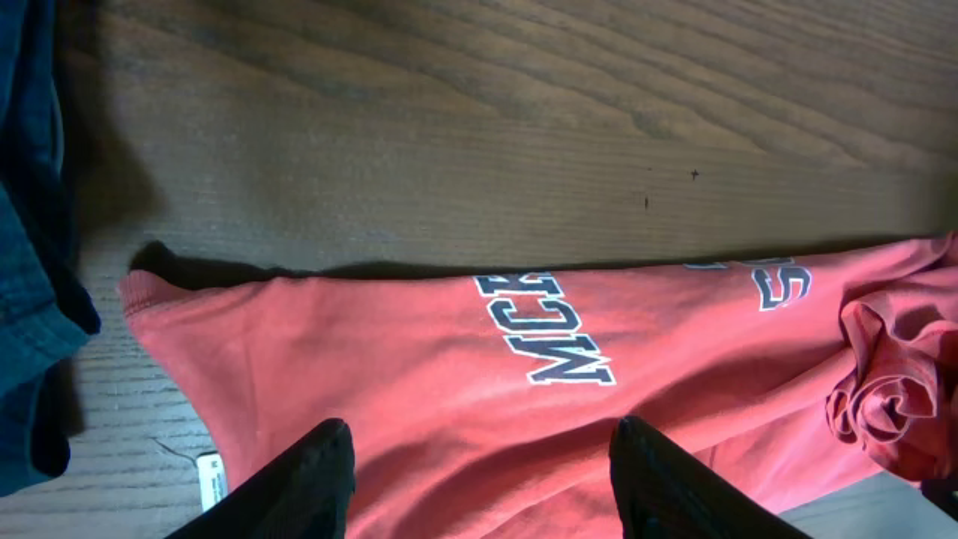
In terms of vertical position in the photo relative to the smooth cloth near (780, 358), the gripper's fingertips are further down.
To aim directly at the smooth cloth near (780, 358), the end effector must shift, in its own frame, down.
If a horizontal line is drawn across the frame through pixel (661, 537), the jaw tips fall above it.
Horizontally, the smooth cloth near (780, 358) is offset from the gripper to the right.
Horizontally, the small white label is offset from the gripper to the left.
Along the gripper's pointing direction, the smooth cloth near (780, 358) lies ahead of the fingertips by 186mm.
